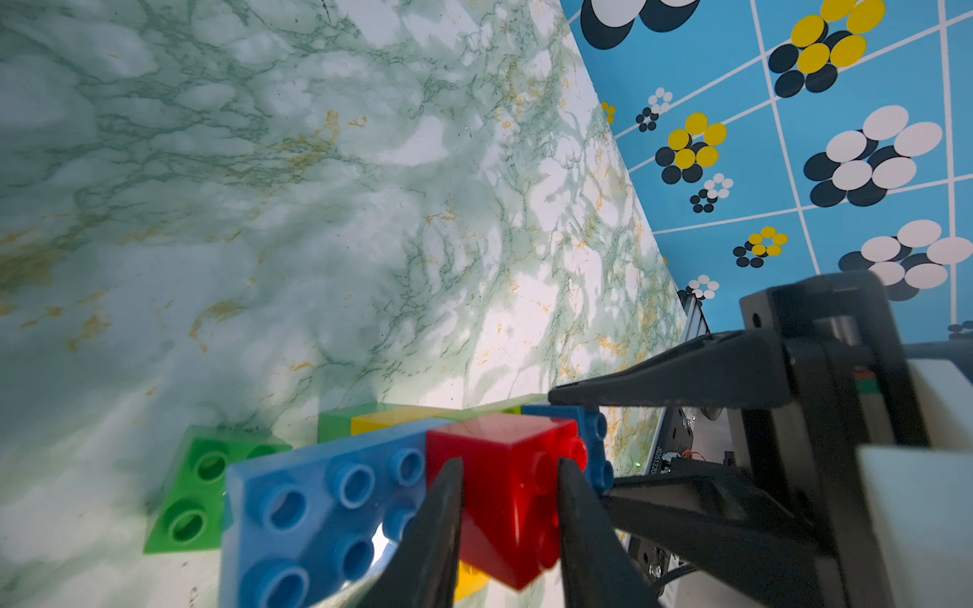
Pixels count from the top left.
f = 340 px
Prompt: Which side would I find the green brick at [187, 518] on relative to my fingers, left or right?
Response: Left, that's it.

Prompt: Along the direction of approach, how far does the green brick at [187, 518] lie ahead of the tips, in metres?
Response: Around 0.005 m forward.

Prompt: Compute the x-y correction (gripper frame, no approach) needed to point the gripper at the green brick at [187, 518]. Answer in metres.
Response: It's 0.103 m left and 0.026 m down.

